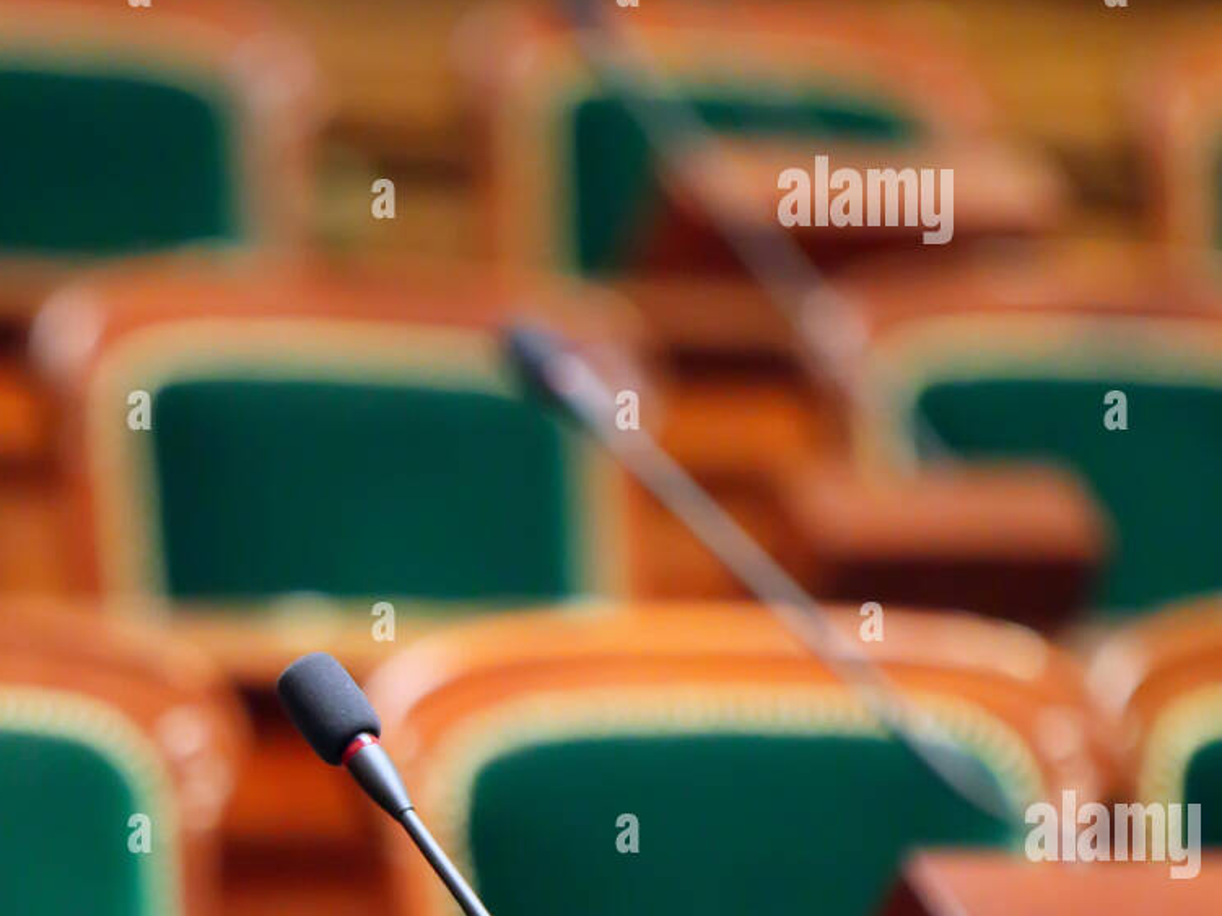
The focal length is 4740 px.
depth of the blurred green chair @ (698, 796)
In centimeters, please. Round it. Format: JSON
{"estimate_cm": 417}
